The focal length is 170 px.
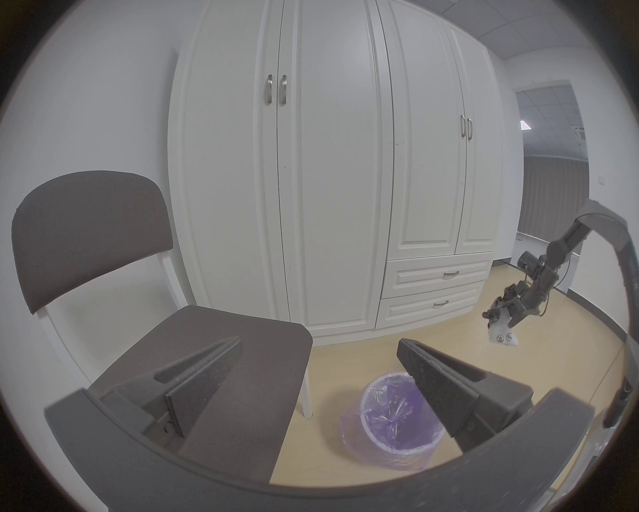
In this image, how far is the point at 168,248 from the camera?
360mm

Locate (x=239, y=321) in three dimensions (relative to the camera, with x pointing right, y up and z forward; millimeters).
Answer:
(-176, -144, 348)

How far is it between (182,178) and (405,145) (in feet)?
2.61

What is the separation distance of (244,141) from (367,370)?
99.1cm

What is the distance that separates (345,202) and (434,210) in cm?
39.2

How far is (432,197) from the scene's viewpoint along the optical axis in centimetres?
60.1

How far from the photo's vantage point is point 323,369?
0.68 meters

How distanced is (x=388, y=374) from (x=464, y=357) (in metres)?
0.60

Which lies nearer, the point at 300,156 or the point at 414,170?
the point at 300,156

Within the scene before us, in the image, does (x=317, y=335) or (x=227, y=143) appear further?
(x=317, y=335)

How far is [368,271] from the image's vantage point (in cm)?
67.6

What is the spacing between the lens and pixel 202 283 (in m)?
0.60

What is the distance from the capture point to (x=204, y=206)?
0.51 meters

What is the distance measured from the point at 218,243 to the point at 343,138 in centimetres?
55.8

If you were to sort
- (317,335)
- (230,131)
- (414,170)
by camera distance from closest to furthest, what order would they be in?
1. (230,131)
2. (414,170)
3. (317,335)

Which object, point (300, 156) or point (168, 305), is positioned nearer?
point (300, 156)

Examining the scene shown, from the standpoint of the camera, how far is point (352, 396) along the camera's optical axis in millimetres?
549

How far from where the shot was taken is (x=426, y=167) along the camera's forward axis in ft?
1.82

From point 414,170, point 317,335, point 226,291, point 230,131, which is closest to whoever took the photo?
point 230,131

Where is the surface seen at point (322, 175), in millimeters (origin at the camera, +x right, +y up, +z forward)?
(11, 264, 528)

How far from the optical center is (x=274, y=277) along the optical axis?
0.63 metres

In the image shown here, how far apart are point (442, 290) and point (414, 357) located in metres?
0.93

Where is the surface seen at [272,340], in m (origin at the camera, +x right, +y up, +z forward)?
(-0.089, -0.160, 0.305)
